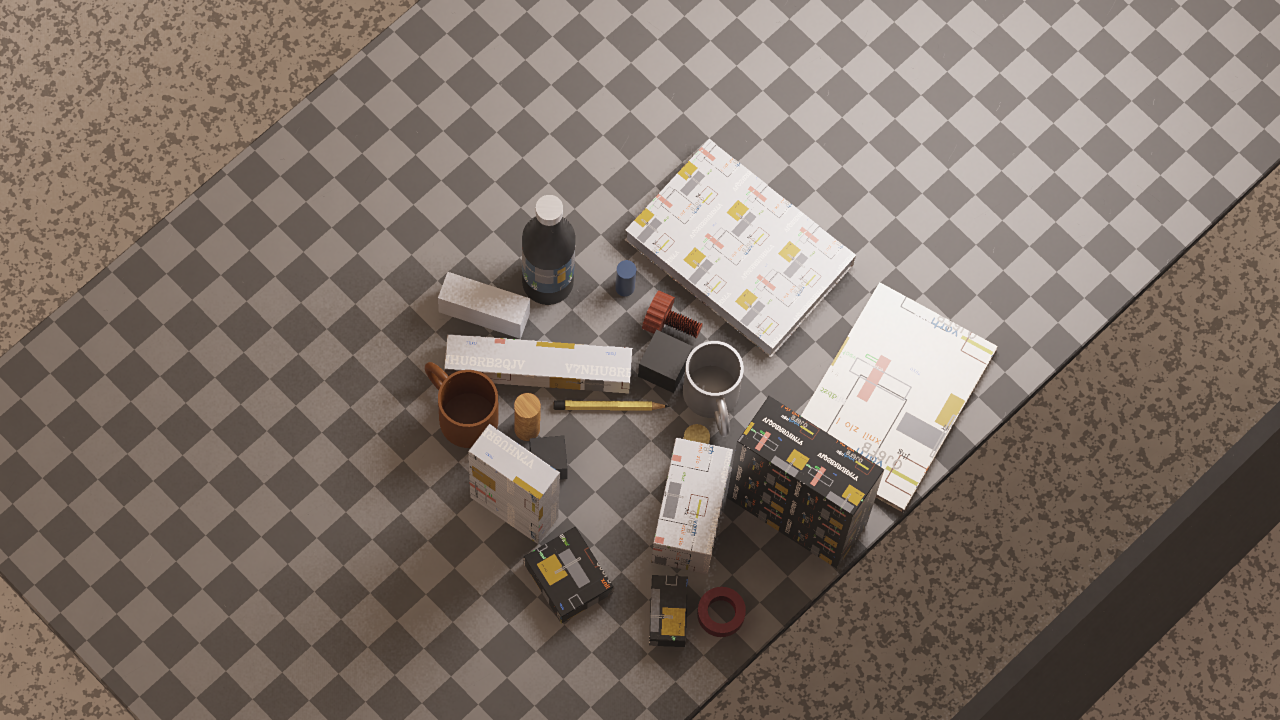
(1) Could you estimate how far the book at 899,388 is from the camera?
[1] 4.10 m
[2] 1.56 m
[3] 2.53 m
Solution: 1
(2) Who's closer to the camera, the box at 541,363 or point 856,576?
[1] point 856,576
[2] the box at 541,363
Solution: 2
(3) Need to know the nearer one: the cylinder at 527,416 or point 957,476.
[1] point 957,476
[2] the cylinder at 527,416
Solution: 2
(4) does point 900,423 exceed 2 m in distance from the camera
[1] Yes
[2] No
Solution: 1
